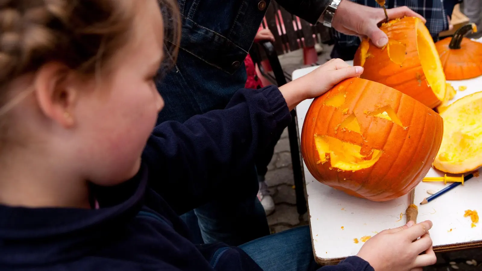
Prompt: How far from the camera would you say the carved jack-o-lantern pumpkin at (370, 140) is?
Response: Roughly 68.8 cm.

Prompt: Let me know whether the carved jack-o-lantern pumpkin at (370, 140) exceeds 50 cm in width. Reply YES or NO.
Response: NO

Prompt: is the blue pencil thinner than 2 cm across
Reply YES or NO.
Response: YES

